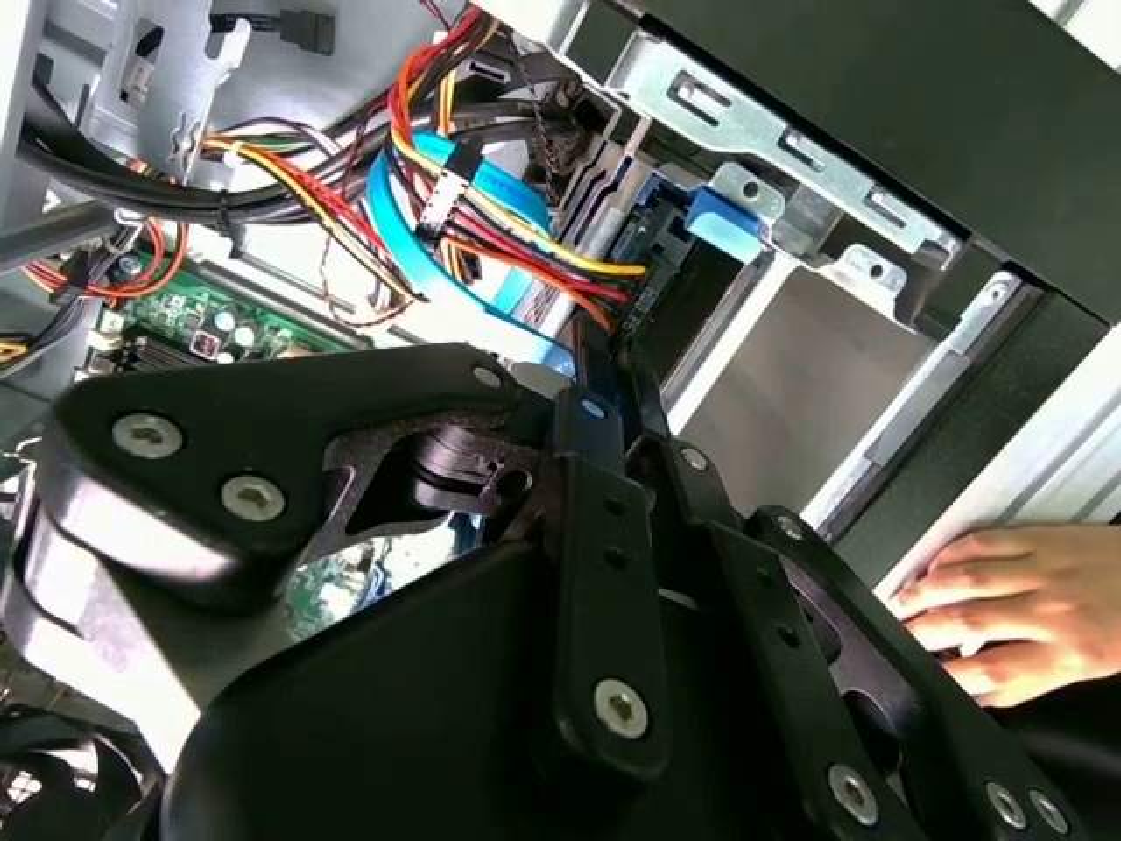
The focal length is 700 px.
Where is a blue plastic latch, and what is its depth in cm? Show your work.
Position in the image: (726, 226)
Edge pixels: (690, 207), (762, 247)
Size in pixels = √((762 - 690)² + (247 - 207)²) = 82 px
Actual size ≈ 1.8 cm
Depth = focal length · actual size / size in pixels = 700 · 1.8 / 82 = 15.4 cm
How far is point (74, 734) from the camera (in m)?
0.329
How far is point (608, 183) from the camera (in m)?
0.198
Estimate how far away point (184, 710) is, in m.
0.062
